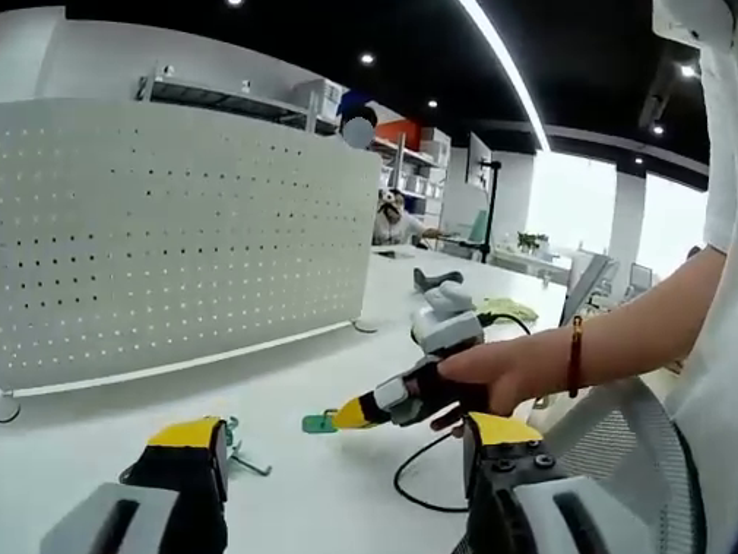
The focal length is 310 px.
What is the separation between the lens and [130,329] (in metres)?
0.320

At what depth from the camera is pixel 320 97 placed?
2.729m

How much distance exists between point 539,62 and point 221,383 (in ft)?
13.012

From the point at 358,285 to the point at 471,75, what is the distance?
13.272 ft

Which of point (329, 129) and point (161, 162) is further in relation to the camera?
point (329, 129)

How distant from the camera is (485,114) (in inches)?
179.86

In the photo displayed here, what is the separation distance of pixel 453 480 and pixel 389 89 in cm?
495.9

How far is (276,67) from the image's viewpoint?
106.81 inches

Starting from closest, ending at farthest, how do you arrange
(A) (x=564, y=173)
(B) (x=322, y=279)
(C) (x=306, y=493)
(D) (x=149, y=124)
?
(C) (x=306, y=493), (D) (x=149, y=124), (B) (x=322, y=279), (A) (x=564, y=173)

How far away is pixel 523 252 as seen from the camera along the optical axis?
359.0cm

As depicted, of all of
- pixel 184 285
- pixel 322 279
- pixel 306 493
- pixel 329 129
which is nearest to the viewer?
pixel 306 493

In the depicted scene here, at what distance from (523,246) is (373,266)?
317.3cm

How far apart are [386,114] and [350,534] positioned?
5174 millimetres

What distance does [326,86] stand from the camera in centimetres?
272.2

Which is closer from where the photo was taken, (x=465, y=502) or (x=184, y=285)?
(x=465, y=502)

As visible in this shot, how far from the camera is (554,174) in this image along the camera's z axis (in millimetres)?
4846

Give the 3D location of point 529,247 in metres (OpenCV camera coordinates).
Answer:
(2.155, -0.382, 3.724)

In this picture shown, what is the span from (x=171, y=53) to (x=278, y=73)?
4.080ft

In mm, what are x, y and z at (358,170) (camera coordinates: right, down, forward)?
(-18, -210, 584)

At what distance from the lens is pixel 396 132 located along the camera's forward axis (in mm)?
4643

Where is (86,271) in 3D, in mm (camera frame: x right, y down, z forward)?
(-338, -7, 257)

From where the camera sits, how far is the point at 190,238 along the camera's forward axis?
14.39 inches

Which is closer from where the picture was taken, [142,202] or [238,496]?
[238,496]
